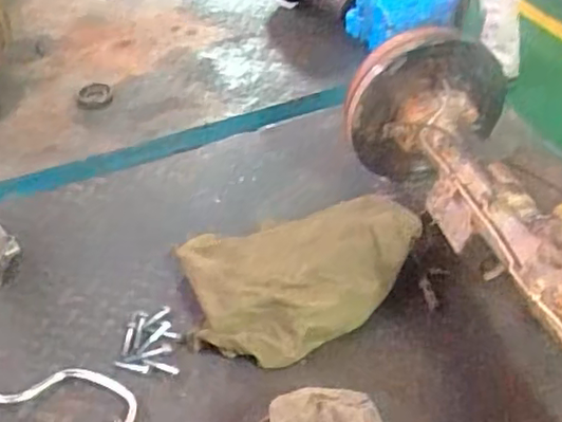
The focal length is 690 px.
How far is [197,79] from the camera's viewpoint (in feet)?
3.969

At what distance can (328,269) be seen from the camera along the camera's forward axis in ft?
2.718

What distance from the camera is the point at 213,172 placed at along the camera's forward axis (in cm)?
106.6

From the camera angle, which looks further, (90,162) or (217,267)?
(90,162)

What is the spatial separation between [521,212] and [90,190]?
0.629 metres

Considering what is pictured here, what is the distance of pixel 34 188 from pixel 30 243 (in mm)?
116

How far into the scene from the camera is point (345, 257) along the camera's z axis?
82.6 cm

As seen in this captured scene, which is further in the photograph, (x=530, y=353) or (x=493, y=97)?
(x=493, y=97)

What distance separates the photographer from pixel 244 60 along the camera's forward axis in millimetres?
1250

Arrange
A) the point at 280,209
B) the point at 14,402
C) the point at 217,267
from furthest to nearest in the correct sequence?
1. the point at 280,209
2. the point at 217,267
3. the point at 14,402

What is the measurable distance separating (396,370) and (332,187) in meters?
0.314

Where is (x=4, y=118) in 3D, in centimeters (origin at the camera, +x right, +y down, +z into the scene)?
(-46.9, -15.6, 116.7)

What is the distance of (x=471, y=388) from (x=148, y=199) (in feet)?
1.767

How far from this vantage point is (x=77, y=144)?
1120 millimetres

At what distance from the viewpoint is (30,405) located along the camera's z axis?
78.3 cm

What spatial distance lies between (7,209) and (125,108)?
27.4 centimetres

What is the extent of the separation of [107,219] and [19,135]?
0.257 meters

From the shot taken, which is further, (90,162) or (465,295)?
(90,162)

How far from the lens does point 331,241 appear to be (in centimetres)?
84.7

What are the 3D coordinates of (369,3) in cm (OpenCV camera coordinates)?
(14.7, -34.5, 115.2)

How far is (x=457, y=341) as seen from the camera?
824 millimetres

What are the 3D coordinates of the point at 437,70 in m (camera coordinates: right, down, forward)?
(0.196, -0.176, 0.866)

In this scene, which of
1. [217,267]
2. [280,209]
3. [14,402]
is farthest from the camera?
[280,209]
